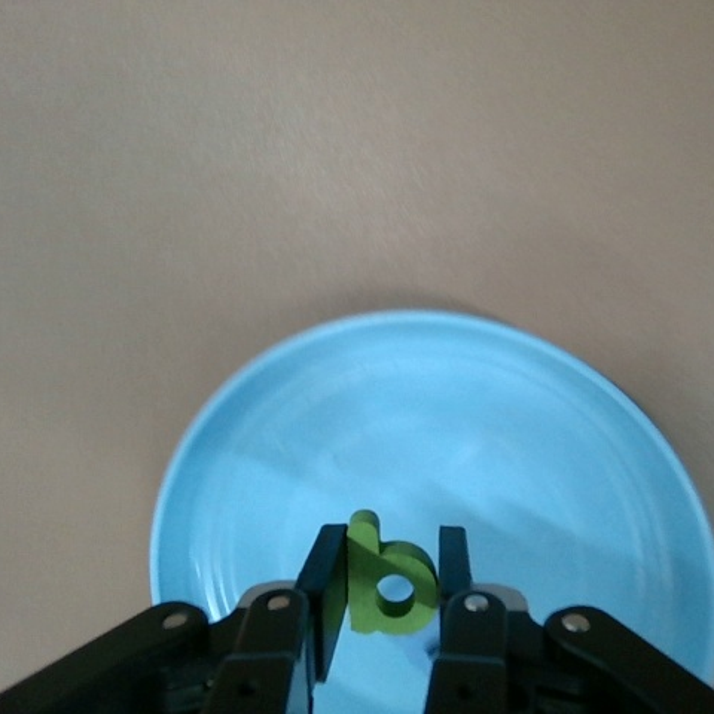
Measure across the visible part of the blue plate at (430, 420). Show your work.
Real size ≈ 17.6 cm
Edges: (180, 446), (704, 513)
Size in the image = √((704 − 180)² + (513 − 446)²) = 528 px
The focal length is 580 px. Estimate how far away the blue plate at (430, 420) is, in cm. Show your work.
Distance from the camera = focal length × real size ÷ size in the image = 580 × 17.6 ÷ 528 = 19.3 cm
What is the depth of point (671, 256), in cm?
19.8
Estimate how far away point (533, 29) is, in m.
0.195
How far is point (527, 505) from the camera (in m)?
0.209
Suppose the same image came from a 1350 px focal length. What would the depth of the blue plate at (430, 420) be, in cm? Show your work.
Distance from the camera = focal length × real size ÷ size in the image = 1350 × 17.6 ÷ 528 = 45.0 cm
